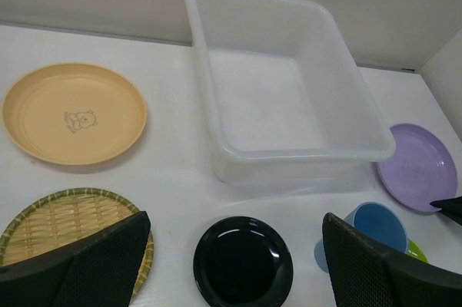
Input: Which way — right or left — should the gripper move to back off from the blue cup?
A: left
B: right
Output: A: left
Input: In the picture, would the black plate at [243, 270] be moved right or left to get to the woven tan plate at [69, 215]?
A: left
B: right
Output: A: left
Input: Should the black plate at [243, 270] go down or up in the frame in order to reach the woven tan plate at [69, 215]?
A: up
B: down
Output: A: up
Input: If the robot picked up the black plate at [243, 270], which way would it have to carry it in the image to reach the blue cup, down or up?
A: up
B: down
Output: A: up
